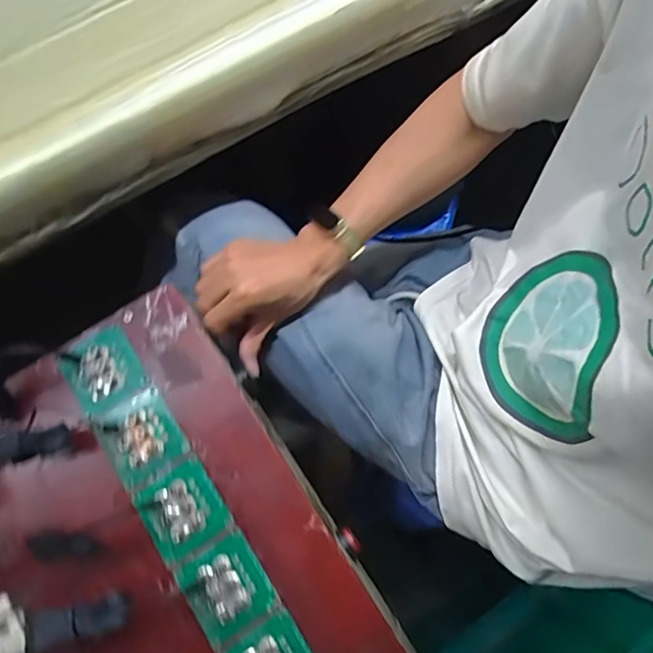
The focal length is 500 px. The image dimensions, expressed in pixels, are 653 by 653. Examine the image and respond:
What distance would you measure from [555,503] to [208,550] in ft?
0.957

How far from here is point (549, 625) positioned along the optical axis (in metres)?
0.693

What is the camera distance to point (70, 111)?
43.9 centimetres

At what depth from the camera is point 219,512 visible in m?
0.417

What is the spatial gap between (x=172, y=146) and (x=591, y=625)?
749mm

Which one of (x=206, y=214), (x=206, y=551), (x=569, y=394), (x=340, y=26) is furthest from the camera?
(x=206, y=214)

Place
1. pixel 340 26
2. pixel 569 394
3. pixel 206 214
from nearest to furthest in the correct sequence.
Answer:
pixel 569 394, pixel 340 26, pixel 206 214

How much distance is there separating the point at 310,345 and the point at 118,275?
0.826 feet

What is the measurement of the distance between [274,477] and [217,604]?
0.348 ft

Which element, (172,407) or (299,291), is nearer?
(172,407)

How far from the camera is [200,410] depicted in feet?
1.441

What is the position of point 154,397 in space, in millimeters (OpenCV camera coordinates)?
(-152, 63, 441)

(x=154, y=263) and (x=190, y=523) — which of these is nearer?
(x=190, y=523)

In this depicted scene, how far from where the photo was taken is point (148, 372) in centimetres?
44.7

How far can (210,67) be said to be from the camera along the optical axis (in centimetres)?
45.0

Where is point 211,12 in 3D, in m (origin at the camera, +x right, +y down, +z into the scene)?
(-0.113, -0.310, 0.492)

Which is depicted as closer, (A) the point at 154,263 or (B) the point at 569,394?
(B) the point at 569,394

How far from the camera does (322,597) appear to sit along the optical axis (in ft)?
1.312

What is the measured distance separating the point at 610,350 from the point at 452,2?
388 mm

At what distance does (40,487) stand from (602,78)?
1.754ft

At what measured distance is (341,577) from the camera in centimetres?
40.5

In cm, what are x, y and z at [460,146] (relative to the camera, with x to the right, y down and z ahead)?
(12.6, -16.9, 47.1)

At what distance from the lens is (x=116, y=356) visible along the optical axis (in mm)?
452
